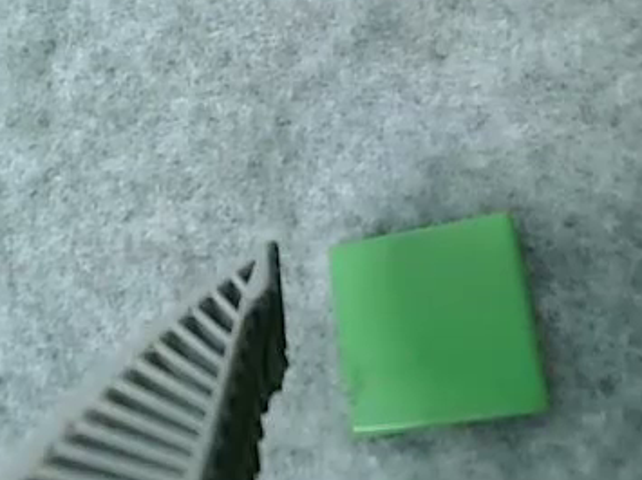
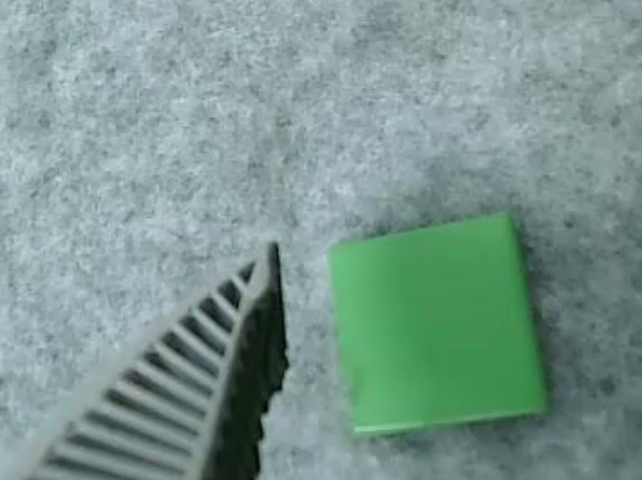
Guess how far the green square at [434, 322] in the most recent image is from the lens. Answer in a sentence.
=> The green square at [434, 322] in the most recent image appears at a camera distance of 0.145 m.
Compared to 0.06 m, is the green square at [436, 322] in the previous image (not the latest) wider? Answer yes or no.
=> no
